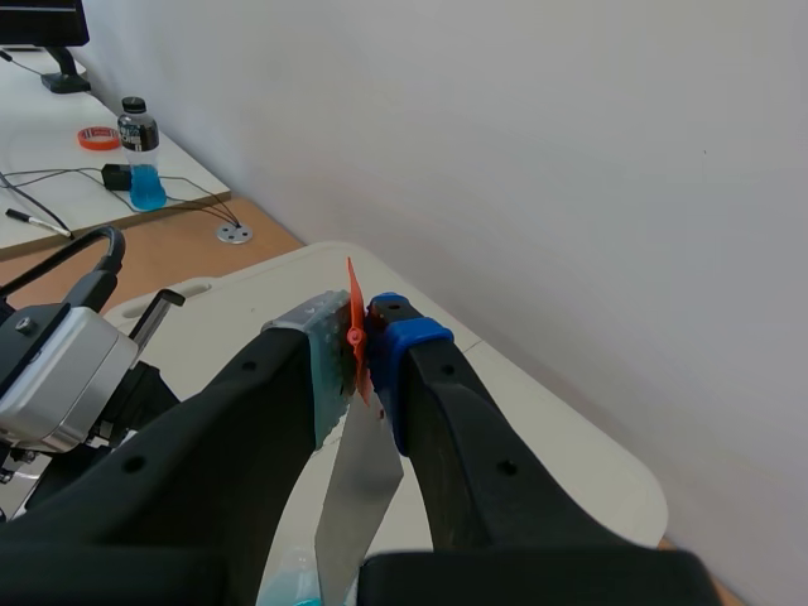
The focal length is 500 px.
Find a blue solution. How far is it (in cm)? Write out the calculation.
Pixel: (147, 192)
Opposite edges: (148, 164), (148, 210)
Apparent span = 210 − 164 = 46 px
True span ≈ 9.3 cm
Distance from the camera = focal length × true span / apparent span = 500 × 9.3 / 46 = 101.1 cm
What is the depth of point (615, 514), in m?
0.476
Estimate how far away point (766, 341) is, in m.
0.530
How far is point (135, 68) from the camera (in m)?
1.286
